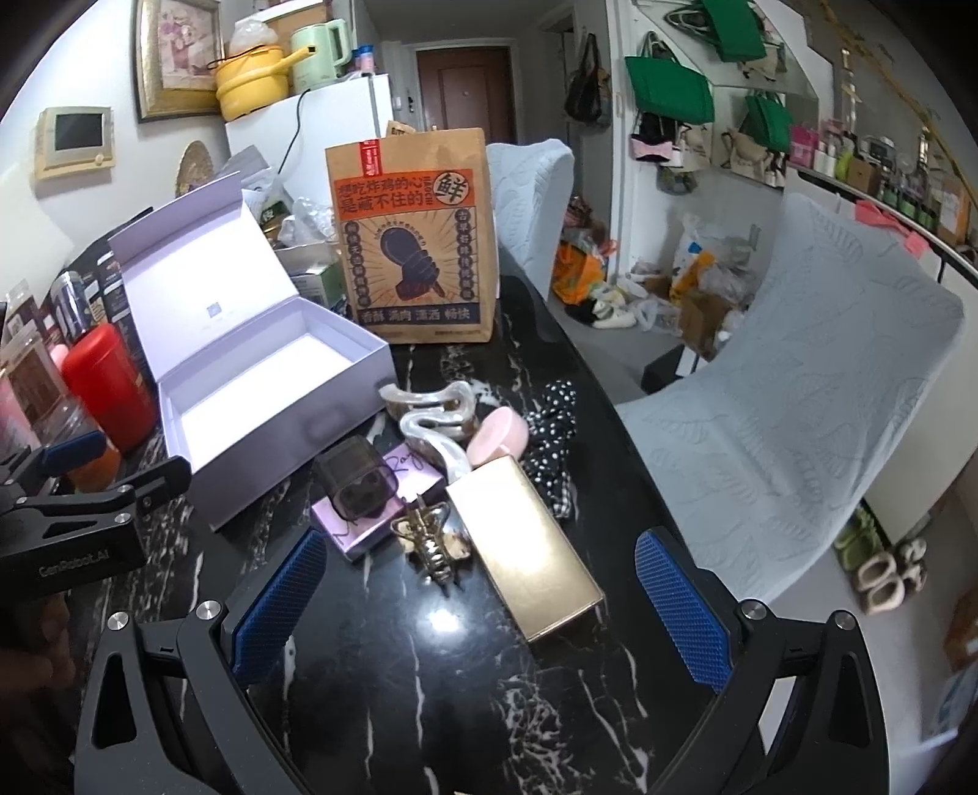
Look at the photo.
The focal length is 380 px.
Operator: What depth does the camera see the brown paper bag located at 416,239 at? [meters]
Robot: 0.341 m.
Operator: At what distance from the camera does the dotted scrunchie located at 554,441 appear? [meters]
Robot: 0.248 m.
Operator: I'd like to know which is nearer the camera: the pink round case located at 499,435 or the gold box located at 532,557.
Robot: The gold box.
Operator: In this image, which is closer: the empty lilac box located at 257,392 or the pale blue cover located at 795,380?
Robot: The empty lilac box.
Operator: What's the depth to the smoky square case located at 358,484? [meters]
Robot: 0.220 m.
